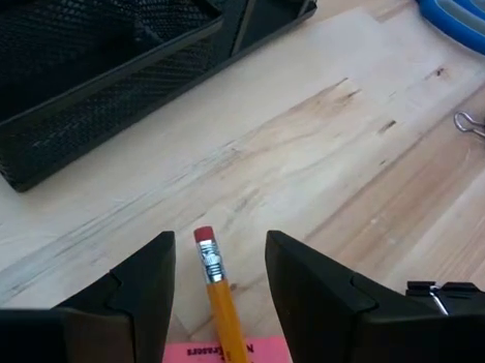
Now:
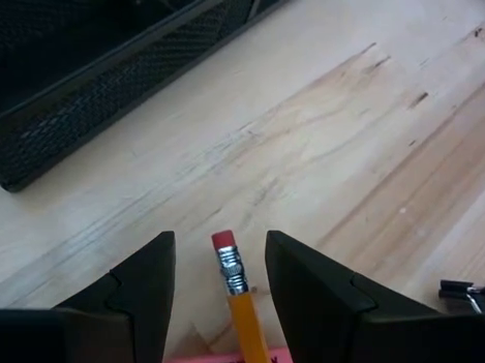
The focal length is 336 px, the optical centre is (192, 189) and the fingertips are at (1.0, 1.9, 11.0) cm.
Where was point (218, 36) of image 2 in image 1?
[205, 68]
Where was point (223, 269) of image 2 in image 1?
[203, 259]
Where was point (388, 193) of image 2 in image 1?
[360, 206]
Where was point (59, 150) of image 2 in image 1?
[63, 156]
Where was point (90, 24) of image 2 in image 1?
[96, 56]
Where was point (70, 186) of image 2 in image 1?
[71, 189]
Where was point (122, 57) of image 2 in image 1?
[121, 75]
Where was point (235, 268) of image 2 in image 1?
[214, 258]
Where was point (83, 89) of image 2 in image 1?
[88, 102]
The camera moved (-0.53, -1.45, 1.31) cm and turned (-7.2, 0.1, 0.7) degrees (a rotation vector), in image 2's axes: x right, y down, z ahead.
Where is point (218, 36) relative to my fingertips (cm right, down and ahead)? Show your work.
Match in image 1: (205, 68)
Lens distortion: small
With the camera's turn undone = (205, 68) rotated by (7.2, -0.1, -0.7) degrees = (203, 18)
Parallax in y = 18 - 36 = -18 px
Pixels from centre = 18 - 189 = -171 px
Depth = (focal length * move down - pixels from centre * move ahead) / parallax = (336 * (-1.45) - (-171) * 1.31) / (-18) = (-487.2 - (-224.01)) / (-18) = -263.19 / (-18) = 14.6 cm
Right of the camera = (x - centre x) * depth / focal length = (218 - 192) * 14.6 / 336 = 1.1 cm
Down from the camera = (y - centre y) * depth / focal length = (36 - 189) * 14.6 / 336 = -6.6 cm
Offset = (right, down, depth) - fingertips = (1.1, -6.6, 14.6) - (1.0, 1.9, 11.0) = (0.1, -8.5, 3.6) cm
If I closed now, would that point be between the fingertips? no
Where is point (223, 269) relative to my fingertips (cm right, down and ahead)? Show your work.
Match in image 1: (203, 259)
Lens distortion: small
With the camera's turn undone = (203, 259) rotated by (7.2, -0.1, -0.7) degrees = (203, 216)
Parallax in y = 216 - 269 = -53 px
Pixels from centre = 216 - 189 = 27 px
Depth = (focal length * move down - pixels from centre * move ahead) / parallax = (336 * (-1.45) - 27 * 1.31) / (-53) = (-487.2 - 35.37) / (-53) = -522.57 / (-53) = 9.9 cm
Right of the camera = (x - centre x) * depth / focal length = (223 - 192) * 9.9 / 336 = 0.9 cm
Down from the camera = (y - centre y) * depth / focal length = (269 - 189) * 9.9 / 336 = 2.4 cm
Offset = (right, down, depth) - fingertips = (0.9, 2.4, 9.9) - (1.0, 1.9, 11.0) = (-0.1, 0.5, -1.1) cm
If I closed now, would that point be between the fingertips? yes
